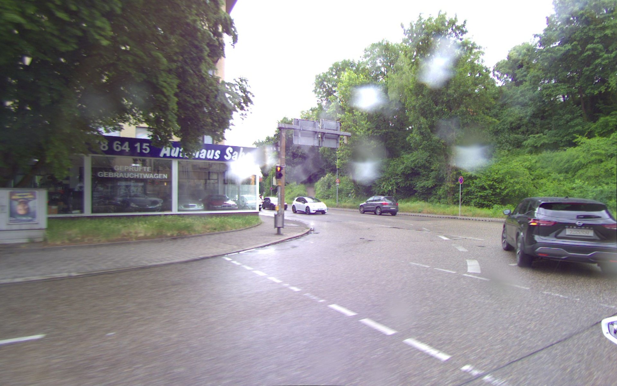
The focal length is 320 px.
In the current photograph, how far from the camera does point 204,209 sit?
60.8ft

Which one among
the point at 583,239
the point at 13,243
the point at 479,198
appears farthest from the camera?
the point at 479,198

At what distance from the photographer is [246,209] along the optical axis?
65.1 feet

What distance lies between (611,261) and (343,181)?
43951 millimetres

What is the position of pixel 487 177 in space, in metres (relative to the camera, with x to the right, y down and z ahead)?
(15.64, -1.54, 27.94)

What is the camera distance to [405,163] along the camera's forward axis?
120 feet

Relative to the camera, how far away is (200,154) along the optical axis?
18.2m

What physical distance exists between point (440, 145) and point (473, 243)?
22743 mm

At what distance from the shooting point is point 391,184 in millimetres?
37904

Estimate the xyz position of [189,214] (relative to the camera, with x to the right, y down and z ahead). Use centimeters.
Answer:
(-582, 89, 1512)

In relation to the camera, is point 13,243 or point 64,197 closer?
point 13,243

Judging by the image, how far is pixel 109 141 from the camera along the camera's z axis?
1601 centimetres

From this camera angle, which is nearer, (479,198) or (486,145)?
(479,198)

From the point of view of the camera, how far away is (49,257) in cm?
756

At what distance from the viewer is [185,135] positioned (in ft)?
40.2

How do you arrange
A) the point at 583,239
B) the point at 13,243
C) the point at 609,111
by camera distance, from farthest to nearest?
the point at 609,111, the point at 13,243, the point at 583,239

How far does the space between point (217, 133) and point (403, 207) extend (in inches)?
936

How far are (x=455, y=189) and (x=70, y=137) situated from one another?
1211 inches

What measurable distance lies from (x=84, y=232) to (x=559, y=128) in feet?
128

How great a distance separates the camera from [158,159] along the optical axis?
66.0ft

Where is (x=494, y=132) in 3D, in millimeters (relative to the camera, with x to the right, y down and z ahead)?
(24138, -7896, 41636)

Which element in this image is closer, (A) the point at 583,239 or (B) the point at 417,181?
(A) the point at 583,239

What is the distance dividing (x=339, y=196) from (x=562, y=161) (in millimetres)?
25940
